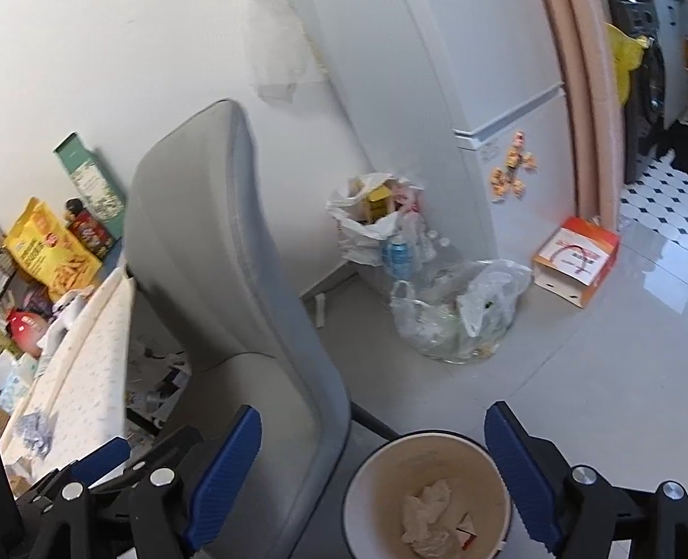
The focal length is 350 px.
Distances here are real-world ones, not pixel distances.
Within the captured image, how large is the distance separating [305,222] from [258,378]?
700mm

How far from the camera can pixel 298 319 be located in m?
0.431

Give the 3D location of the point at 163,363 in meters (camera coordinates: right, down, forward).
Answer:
(-0.661, 0.286, 1.113)

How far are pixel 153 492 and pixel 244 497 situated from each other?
531 millimetres

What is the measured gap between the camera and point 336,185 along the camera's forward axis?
1214mm

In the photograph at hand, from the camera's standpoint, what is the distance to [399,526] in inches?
20.79

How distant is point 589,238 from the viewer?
90.9 centimetres

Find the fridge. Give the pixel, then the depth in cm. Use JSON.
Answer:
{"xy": [512, 95], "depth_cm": 68.0}

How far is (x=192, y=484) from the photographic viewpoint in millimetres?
68

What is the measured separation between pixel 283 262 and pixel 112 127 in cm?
77.4

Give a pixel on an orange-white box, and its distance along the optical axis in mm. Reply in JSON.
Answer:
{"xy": [574, 259], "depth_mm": 887}

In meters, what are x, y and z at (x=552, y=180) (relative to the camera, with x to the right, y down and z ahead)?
(0.613, -0.313, 0.874)

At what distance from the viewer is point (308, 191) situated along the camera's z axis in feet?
3.868

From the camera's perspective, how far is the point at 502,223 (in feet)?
2.736

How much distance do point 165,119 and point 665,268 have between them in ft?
5.489

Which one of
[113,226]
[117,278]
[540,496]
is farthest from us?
[113,226]

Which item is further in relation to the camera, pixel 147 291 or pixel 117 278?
pixel 147 291

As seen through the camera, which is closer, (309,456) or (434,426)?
(309,456)

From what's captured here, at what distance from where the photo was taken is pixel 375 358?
3.583 feet
